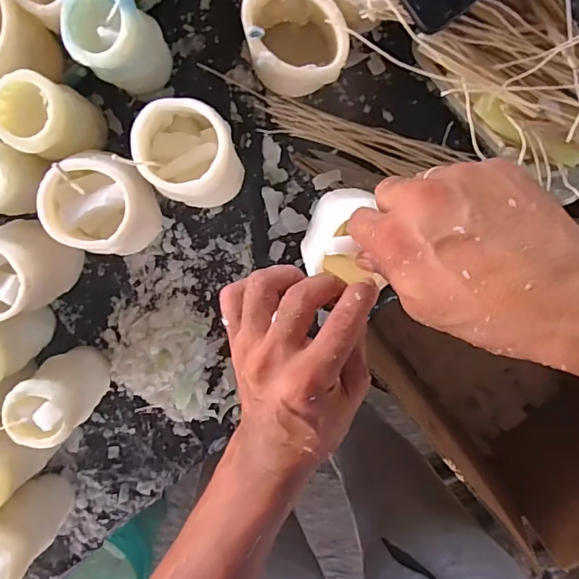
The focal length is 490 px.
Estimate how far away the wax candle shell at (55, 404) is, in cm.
40.8
